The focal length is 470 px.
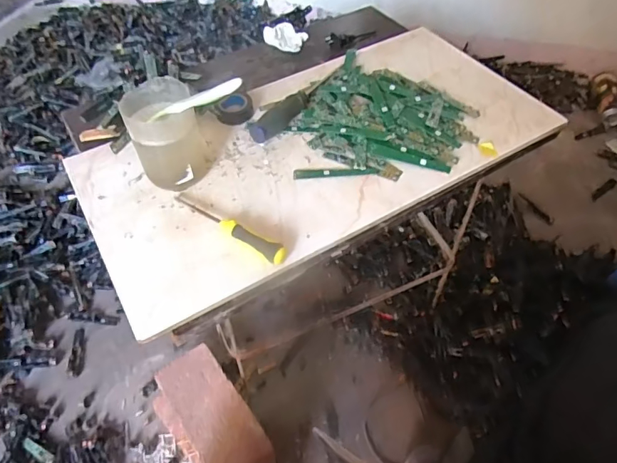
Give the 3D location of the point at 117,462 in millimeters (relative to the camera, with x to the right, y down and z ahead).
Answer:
(-309, 375, 763)

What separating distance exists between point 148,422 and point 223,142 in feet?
1.664

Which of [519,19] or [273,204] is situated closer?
[273,204]

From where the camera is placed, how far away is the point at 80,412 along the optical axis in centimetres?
81.2

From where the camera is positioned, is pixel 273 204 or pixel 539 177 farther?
pixel 539 177

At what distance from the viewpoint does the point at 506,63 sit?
1.304 meters

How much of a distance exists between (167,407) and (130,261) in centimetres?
37.3

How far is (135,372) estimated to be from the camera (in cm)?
86.6

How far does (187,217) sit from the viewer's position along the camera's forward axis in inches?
20.43

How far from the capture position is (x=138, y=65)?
1.372 m

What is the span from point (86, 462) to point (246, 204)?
0.538 meters

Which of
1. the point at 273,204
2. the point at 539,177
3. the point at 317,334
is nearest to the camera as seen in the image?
the point at 273,204

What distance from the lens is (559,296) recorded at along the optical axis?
80.0 cm

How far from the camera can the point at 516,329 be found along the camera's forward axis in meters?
0.776

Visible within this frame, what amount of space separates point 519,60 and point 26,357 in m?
1.372

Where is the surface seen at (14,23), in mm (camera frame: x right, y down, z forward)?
(-970, -688, 1550)

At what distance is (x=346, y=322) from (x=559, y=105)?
837 millimetres

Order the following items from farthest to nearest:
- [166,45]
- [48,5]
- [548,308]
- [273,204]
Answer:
1. [48,5]
2. [166,45]
3. [548,308]
4. [273,204]

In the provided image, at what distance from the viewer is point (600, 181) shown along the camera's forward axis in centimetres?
108.7

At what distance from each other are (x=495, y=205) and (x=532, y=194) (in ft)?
0.483

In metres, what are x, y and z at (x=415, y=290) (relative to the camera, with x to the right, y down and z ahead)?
(0.215, 0.119, 0.942)

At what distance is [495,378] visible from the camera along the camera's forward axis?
2.571 ft

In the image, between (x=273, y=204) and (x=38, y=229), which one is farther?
(x=38, y=229)
